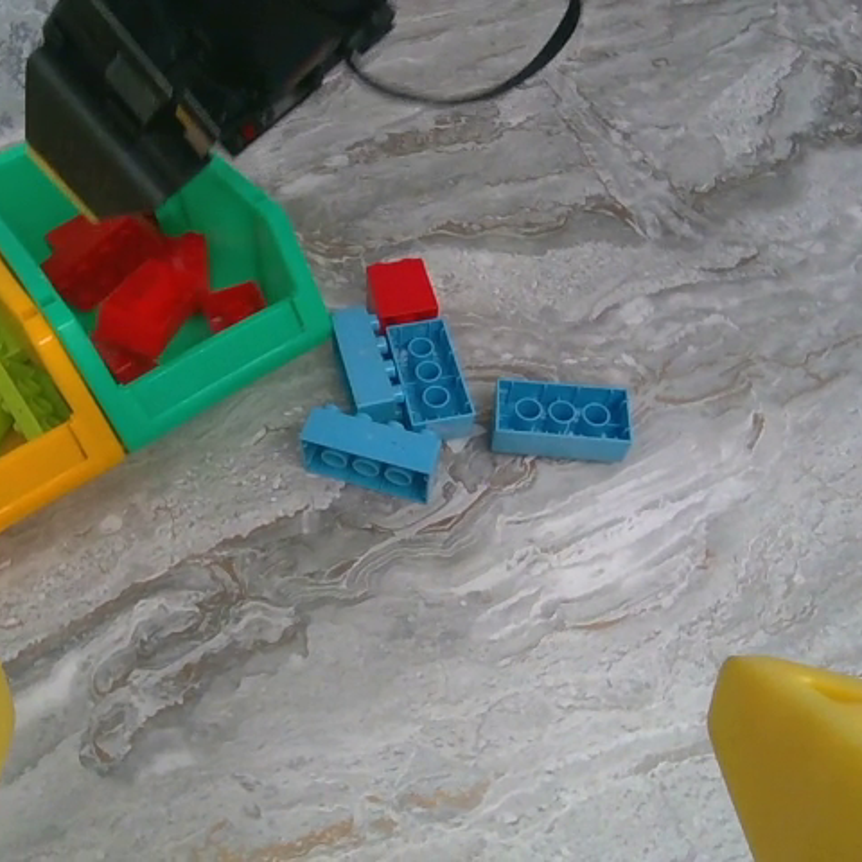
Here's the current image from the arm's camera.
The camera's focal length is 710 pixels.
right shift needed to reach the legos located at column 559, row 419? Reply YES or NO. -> YES.
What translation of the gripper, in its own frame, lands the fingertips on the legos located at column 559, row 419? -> Right: 10.0 cm / down: 7.3 cm / forward: 25.0 cm.
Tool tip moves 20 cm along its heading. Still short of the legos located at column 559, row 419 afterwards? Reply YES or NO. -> YES.
